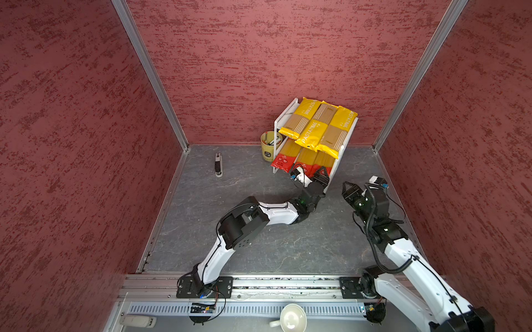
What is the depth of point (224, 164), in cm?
114.2
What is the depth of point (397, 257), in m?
0.522
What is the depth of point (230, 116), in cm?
109.5
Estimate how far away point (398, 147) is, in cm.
107.4
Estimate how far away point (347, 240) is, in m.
0.876
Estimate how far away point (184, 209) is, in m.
0.967
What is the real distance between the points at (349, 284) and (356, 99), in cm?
83.9
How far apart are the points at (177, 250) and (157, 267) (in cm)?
8.8
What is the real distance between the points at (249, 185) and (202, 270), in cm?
49.2
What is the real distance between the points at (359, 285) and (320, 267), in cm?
15.0
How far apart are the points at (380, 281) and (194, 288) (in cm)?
61.4
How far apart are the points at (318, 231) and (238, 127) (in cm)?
70.9
